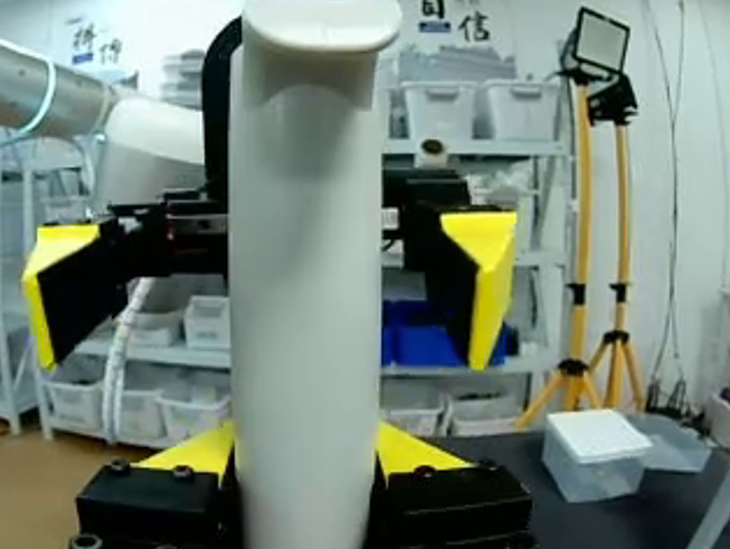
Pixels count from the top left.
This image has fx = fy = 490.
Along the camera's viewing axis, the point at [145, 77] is 231.9 cm out.
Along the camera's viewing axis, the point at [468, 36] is 222.0 cm out.
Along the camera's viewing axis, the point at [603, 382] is 224.7 cm out.
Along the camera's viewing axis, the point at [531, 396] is 221.6 cm out.
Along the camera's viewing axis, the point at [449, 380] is 218.8 cm out.
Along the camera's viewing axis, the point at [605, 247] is 225.1 cm out.
